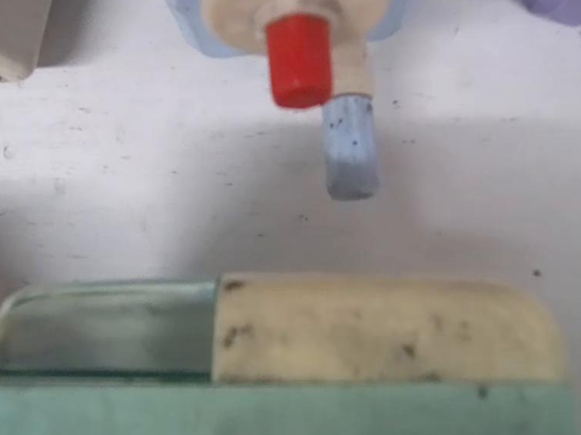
What's the z-distance of the spot at (23, 110) from the camera? (in millimeters) Roughly is fine.
About 135mm.
distance camera the spot at (56, 201)
(in millimeters) Roughly is fine.
About 131mm.
If you stretched a string from the spot at (56, 201) straight to the spot at (23, 110), how long would it be? (in millimeters) Roughly is fine.
About 25mm.
i need the depth for the spot at (566, 221)
(in millimeters) Roughly is fine.
About 125mm.
Please report the distance between the lens and the spot at (39, 224). (in millimeters) Roughly is fine.
About 130mm.
